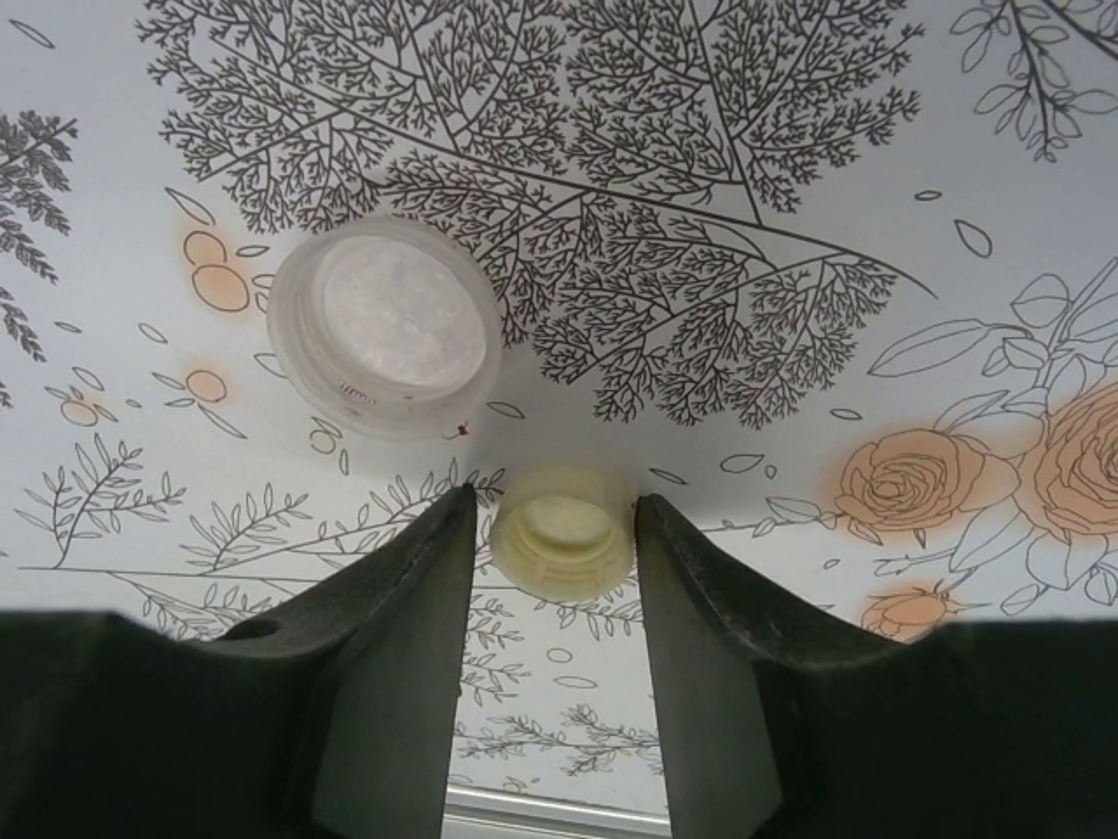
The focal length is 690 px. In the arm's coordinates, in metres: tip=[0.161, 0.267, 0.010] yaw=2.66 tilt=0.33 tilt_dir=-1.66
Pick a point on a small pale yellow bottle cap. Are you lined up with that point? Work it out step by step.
Small pale yellow bottle cap: pixel (565, 520)
Spot straight below the gripper: (554, 505)
Error right in the picture ~ 0.004 m
Error up in the picture ~ 0.002 m
Picture right, in the arm's axes = (cos(yaw), sin(yaw)) = (cos(2.66), sin(2.66)) = (-0.886, 0.463)
Picture up, in the arm's axes = (-sin(yaw), cos(yaw)) = (-0.463, -0.886)
Move = error right * picture right + error up * picture up = 0.004 * (-0.886, 0.463) + 0.002 * (-0.463, -0.886) = (-0.004, 0.000) m
New position = tip + move = (0.161, 0.267) + (-0.004, 0.000) = (0.157, 0.267) m
Length of the move = sqrt((-0.004)**2 + 0.000**2) = 0.004 m
Lined up (within 0.02 m)? 0.004 < 0.02, so yes
